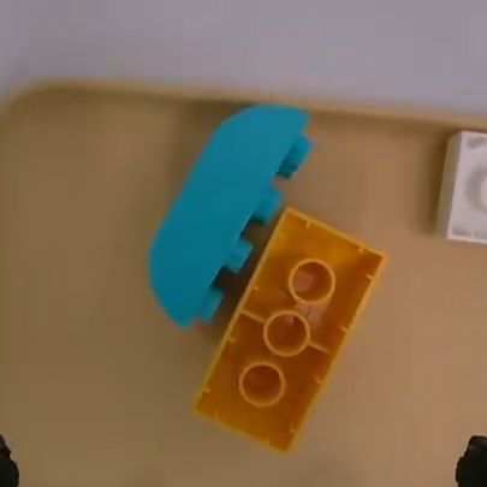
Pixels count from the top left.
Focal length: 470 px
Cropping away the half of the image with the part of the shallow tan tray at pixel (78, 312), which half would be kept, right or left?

Right.

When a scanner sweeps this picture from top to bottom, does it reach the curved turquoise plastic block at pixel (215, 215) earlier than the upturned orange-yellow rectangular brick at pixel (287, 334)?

Yes.

